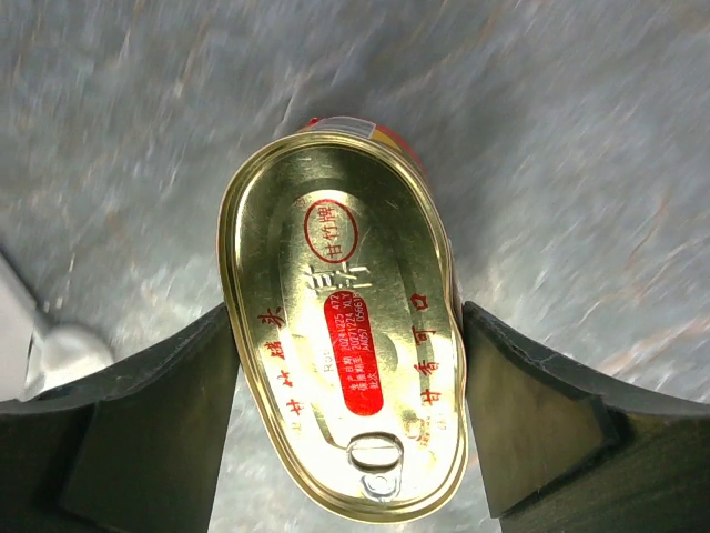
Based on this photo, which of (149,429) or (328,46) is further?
(328,46)

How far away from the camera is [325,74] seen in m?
0.143

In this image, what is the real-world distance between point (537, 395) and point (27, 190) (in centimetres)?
19.8

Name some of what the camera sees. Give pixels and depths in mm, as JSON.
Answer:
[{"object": "gold oval tin", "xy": [345, 334], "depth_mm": 136}]

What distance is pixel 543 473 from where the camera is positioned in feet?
0.272

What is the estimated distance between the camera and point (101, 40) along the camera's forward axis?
14.6 centimetres

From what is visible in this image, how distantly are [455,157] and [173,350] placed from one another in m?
0.108

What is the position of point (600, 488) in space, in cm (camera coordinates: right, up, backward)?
(3.7, -3.3, -6.5)

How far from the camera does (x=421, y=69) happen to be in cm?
14.0

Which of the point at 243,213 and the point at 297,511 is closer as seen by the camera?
the point at 243,213

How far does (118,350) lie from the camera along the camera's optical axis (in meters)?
0.202

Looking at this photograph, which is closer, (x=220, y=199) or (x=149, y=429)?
(x=149, y=429)

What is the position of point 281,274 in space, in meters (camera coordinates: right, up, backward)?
(-0.022, -0.002, -0.131)

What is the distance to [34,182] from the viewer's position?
17.1 cm

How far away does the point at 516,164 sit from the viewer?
14.9cm

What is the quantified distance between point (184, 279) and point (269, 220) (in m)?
0.075

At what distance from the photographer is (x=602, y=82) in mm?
136

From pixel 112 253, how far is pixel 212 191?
0.055 metres
